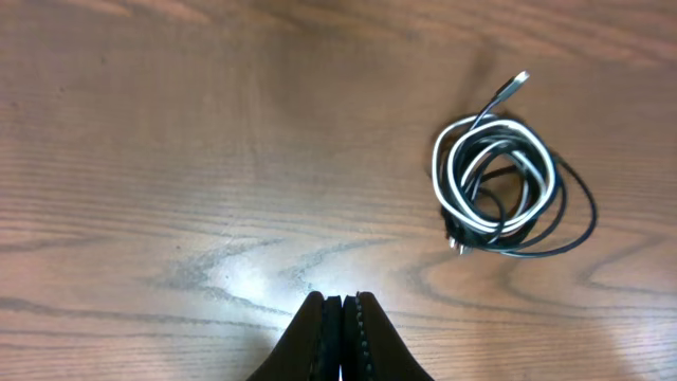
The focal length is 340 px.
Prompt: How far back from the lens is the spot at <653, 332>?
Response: From the lens, the spot at <653, 332> is about 388 mm away.

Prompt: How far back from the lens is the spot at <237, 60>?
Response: From the lens, the spot at <237, 60> is about 287 mm away.

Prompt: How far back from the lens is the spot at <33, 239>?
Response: From the lens, the spot at <33, 239> is about 277 mm away.

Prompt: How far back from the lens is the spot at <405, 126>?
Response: From the lens, the spot at <405, 126> is about 316 mm away.

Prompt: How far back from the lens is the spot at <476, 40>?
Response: From the lens, the spot at <476, 40> is about 317 mm away.

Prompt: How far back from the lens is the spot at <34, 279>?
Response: From the lens, the spot at <34, 279> is about 281 mm away.

